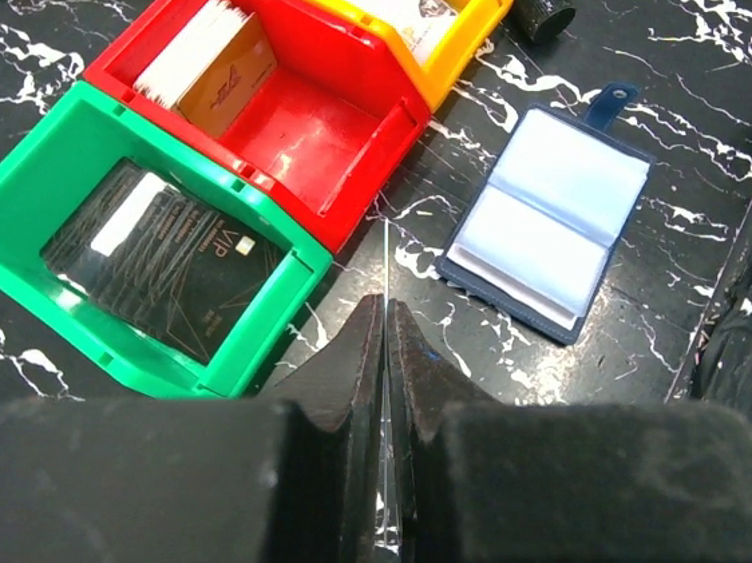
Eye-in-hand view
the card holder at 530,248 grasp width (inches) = 3.9
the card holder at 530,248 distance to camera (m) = 0.351
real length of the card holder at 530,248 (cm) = 17.4
